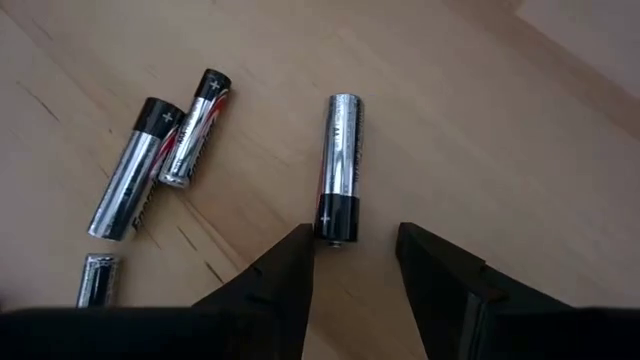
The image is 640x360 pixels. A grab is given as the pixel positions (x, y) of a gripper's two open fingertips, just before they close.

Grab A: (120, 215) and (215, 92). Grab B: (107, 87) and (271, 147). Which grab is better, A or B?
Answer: B

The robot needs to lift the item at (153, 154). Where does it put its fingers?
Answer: [[112, 134], [228, 174]]

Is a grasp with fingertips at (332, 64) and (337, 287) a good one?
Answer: Yes

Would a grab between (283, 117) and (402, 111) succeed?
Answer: Yes

